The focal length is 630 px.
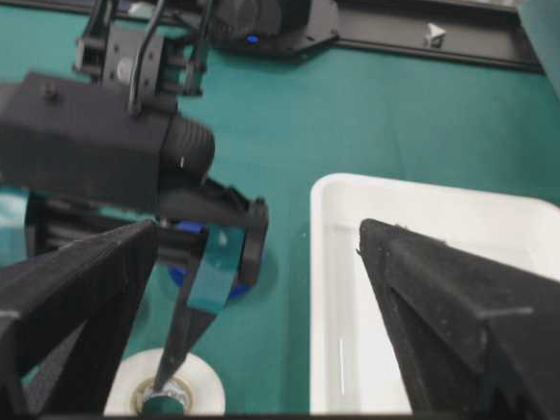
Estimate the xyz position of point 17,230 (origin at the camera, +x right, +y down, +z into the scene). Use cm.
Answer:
(-11.0, 0.9, 26.0)

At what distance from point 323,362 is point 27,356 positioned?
0.995ft

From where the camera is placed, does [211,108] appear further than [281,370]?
Yes

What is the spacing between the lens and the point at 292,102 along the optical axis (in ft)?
2.15

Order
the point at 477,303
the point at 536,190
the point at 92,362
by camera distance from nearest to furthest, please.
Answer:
the point at 477,303 → the point at 92,362 → the point at 536,190

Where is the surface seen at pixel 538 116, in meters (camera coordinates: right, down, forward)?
(0.291, -0.106, 0.709)

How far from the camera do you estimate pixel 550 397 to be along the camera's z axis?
0.255 feet

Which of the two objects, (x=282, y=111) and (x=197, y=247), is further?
(x=282, y=111)

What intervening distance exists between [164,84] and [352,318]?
24.8 centimetres

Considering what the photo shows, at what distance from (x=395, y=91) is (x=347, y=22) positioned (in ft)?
0.50

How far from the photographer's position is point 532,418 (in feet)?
0.26

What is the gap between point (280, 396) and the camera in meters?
0.40

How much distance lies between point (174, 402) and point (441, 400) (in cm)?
29.8

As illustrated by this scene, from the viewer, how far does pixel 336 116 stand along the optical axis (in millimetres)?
646

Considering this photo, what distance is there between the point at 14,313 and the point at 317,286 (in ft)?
1.12

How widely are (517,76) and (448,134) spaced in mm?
186

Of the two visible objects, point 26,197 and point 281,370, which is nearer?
point 26,197

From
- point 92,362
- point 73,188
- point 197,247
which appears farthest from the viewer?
point 197,247

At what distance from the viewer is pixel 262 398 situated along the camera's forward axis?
397mm

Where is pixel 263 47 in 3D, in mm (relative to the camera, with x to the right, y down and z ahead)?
(-18, -179, 691)

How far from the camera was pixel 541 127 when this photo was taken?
690 millimetres

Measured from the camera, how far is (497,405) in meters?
0.09

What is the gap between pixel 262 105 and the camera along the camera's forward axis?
642 mm
